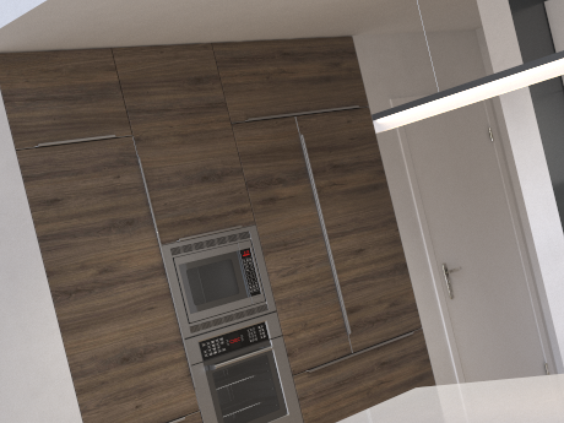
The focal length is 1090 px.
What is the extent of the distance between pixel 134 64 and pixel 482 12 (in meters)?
1.55

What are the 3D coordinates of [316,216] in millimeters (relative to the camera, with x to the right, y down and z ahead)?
(179, 26, 5540)

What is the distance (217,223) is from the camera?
5.07 m

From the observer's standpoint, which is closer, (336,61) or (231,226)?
(231,226)

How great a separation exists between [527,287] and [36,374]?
3518 millimetres

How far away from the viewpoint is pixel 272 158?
17.7 feet

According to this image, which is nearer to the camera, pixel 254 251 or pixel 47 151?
pixel 47 151

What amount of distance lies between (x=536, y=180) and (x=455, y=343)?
5.63ft

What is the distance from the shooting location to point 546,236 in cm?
466

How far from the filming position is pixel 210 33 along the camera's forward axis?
5057 mm

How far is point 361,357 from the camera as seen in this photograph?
5.57m

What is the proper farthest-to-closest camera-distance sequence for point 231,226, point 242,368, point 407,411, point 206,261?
point 242,368 → point 206,261 → point 231,226 → point 407,411

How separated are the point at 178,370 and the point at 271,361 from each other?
390 centimetres

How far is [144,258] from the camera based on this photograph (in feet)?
15.5

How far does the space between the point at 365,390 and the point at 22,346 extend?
6.52ft

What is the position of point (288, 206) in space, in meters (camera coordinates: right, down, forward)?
(0.03, -0.02, 5.41)

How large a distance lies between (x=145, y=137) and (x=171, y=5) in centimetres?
74

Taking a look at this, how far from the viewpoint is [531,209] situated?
4686 mm

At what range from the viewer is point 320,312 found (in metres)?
5.43

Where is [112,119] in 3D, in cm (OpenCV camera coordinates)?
(-74, -40, 476)

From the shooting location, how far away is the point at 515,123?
15.4 ft

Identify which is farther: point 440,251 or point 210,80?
point 440,251

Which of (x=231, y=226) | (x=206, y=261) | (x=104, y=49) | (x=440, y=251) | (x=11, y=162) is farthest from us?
(x=206, y=261)
